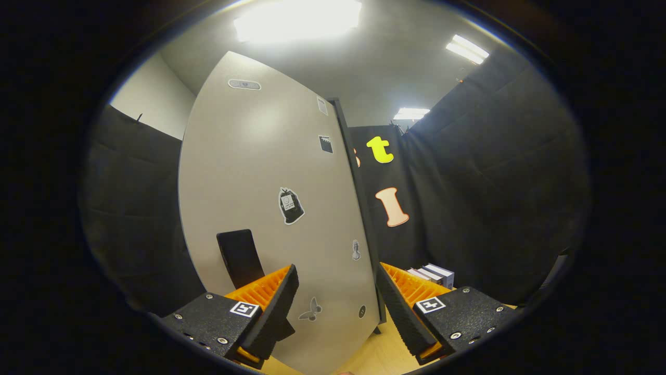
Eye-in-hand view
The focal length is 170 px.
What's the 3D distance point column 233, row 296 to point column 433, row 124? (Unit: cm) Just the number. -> 129.6
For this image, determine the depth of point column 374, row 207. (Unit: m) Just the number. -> 1.199
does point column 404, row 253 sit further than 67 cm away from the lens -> Yep
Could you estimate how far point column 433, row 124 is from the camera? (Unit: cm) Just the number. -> 94.1
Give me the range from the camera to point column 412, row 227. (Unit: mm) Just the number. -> 1152
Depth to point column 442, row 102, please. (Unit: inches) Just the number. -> 30.2
